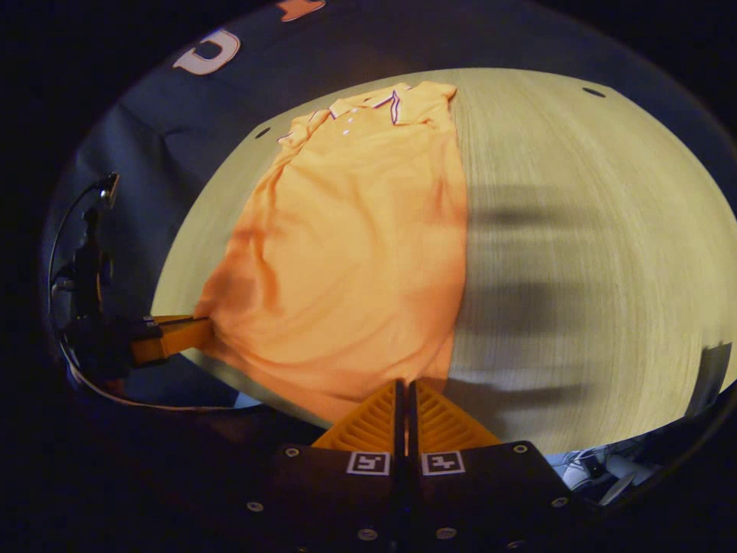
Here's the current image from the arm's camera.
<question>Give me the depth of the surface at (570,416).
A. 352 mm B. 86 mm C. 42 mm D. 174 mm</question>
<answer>B</answer>
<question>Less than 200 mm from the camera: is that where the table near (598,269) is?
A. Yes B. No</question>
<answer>A</answer>
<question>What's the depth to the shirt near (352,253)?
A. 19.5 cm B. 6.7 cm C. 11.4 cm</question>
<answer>A</answer>
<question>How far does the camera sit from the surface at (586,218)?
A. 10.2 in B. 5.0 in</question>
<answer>B</answer>
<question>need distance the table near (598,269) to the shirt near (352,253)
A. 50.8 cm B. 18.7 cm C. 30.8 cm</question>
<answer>B</answer>
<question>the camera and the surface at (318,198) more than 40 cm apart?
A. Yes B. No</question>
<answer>B</answer>
